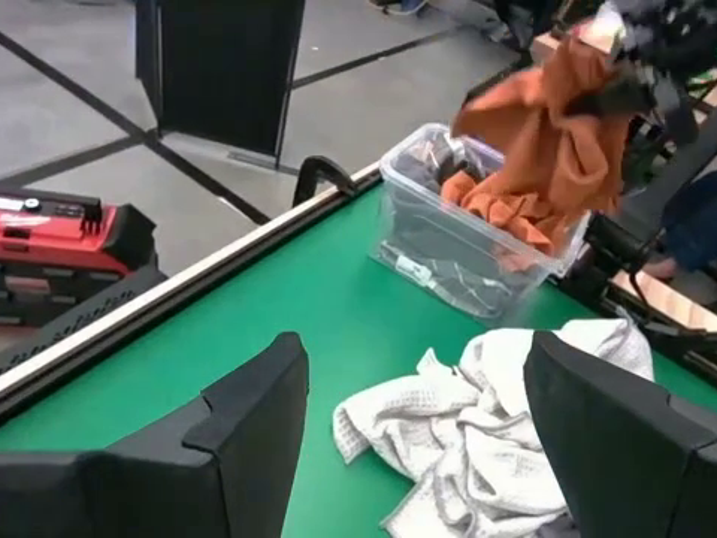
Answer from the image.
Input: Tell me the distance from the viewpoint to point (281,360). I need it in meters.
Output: Roughly 0.088 meters from the viewpoint.
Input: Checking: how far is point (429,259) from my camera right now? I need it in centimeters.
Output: 64.7 centimeters.
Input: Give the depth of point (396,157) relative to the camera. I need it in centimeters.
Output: Somewhere near 61.3 centimeters.
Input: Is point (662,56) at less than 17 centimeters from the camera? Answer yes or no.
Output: no
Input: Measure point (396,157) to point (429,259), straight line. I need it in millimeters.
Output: Approximately 140 millimeters.
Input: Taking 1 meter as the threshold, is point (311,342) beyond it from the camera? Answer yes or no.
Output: no
